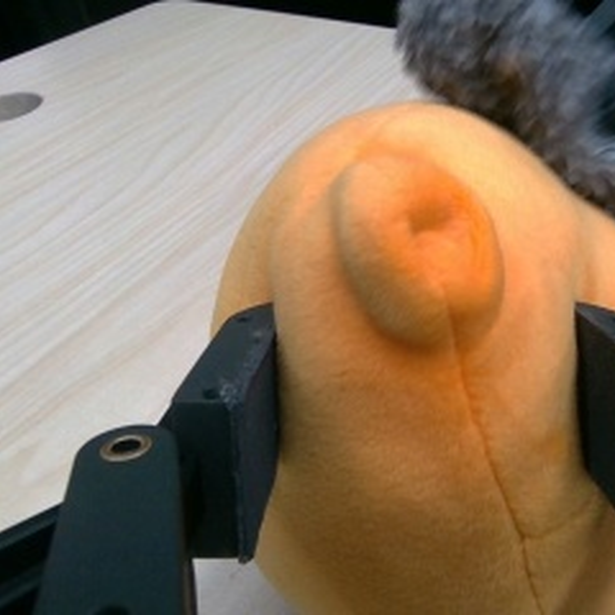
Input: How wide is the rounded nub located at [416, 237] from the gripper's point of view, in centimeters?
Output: It's about 2 centimeters across.
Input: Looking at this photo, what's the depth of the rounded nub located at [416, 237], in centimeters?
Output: 8 centimeters, roughly.
